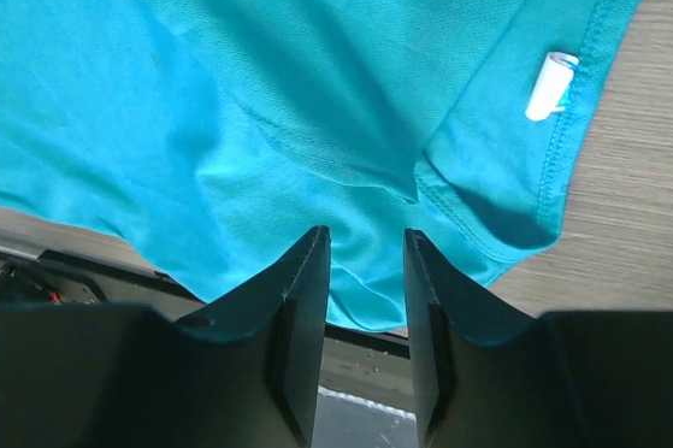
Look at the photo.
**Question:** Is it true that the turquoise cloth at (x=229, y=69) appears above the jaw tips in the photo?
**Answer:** Yes

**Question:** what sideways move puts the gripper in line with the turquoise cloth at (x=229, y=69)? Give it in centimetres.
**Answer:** Left by 6.1cm

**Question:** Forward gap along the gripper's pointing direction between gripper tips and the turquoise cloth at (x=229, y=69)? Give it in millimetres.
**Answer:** 86mm

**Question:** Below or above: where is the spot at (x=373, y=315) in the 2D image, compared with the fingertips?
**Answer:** Below

